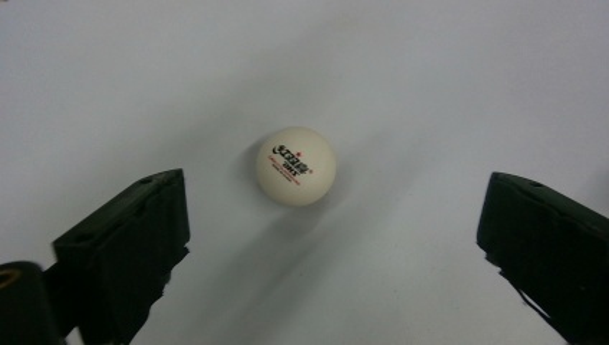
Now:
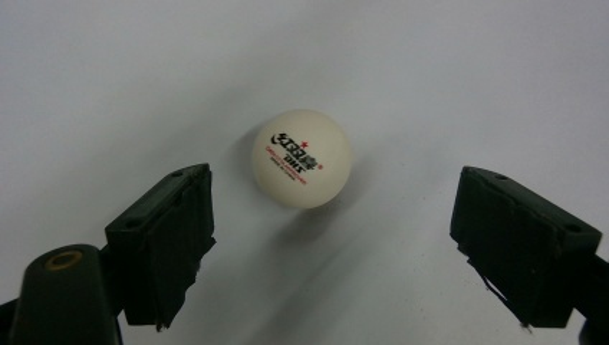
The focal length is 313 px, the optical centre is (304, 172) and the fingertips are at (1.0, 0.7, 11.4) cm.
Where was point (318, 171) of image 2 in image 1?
[309, 175]
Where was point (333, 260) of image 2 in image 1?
[319, 253]
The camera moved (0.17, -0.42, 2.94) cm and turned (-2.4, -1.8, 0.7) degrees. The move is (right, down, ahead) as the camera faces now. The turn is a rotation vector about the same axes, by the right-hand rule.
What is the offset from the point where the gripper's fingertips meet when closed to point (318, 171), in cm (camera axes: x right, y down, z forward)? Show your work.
Match in image 1: (309, 175)
Lens distortion: small
Corrected for the turn = (309, 175) rotated by (2.4, 1.8, -0.7) degrees = (319, 162)
Parallax in y = 162 - 171 = -9 px, too small to triangulate
Depth: about 10.7 cm
Right of the camera = (x - centre x) * depth / focal length = (318 - 304) * 10.7 / 313 = 0.5 cm
Down from the camera = (y - centre y) * depth / focal length = (171 - 172) * 10.7 / 313 = 0.0 cm
Offset = (right, down, depth) - fingertips = (0.5, 0.0, 10.7) - (1.0, 0.7, 11.4) = (-0.5, -0.7, -0.7) cm
Is that point where the fingertips would close? yes
